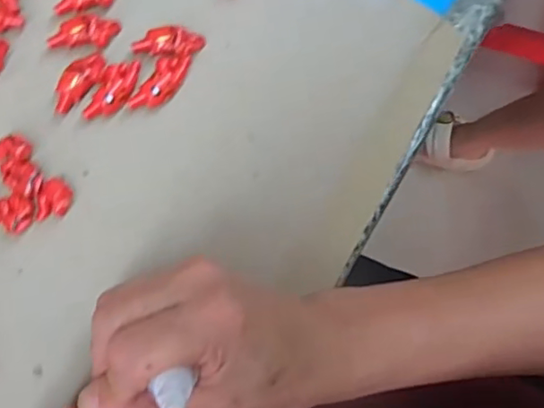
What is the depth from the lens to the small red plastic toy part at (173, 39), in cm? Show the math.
Edge pixels: (132, 45), (205, 42)
True size across the view ≈ 4.4 cm
Apparent size = √((205 - 132)² + (45 - 42)²) = 73 px
Focal length ≈ 560 px
Distance from the camera = focal length · true size / apparent size = 560 · 4.4 / 73 = 33.8 cm
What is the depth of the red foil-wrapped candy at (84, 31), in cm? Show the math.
Edge pixels: (54, 32), (119, 32)
True size across the view ≈ 3.8 cm
Apparent size = 119 - 54 = 65 px
Distance from the camera = focal length · true size / apparent size = 560 · 3.8 / 65 = 32.7 cm
